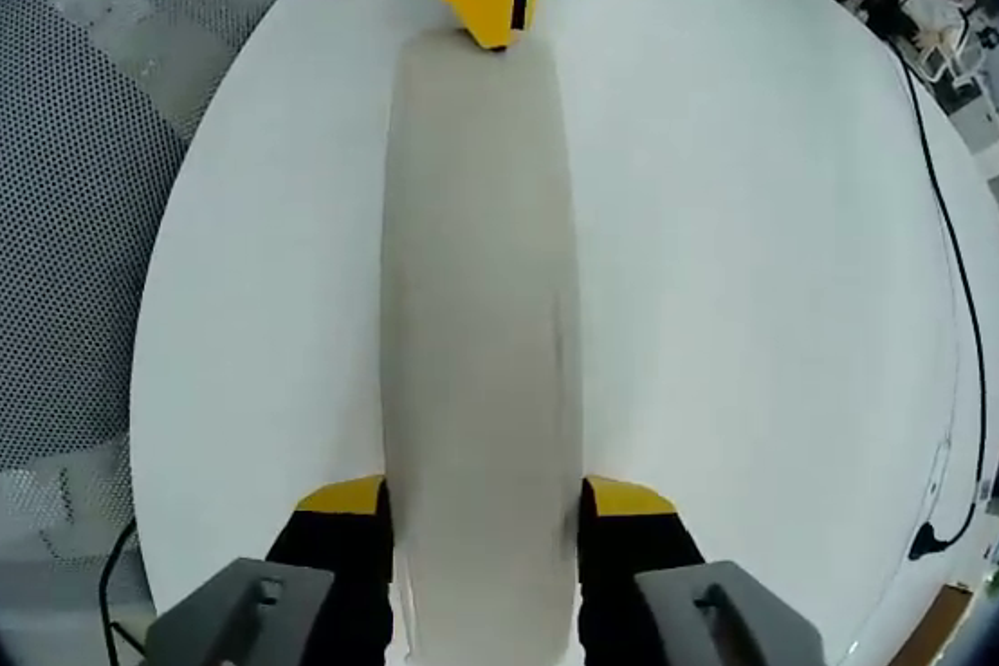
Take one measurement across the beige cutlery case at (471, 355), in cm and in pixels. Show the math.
True size ≈ 5.6 cm
Opposite edges: (382, 357), (579, 353)
Size in pixels = √((579 − 382)² + (357 − 353)²) = 197 px
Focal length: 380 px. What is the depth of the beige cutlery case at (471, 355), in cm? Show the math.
Distance = focal length × true size / size in pixels = 380 × 5.6 / 197 = 10.8 cm
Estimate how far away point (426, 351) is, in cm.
10.3
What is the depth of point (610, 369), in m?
0.131
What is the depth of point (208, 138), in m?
0.152
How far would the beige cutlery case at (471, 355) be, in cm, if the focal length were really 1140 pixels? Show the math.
Distance = focal length × true size / size in pixels = 1140 × 5.6 / 197 = 32.4 cm
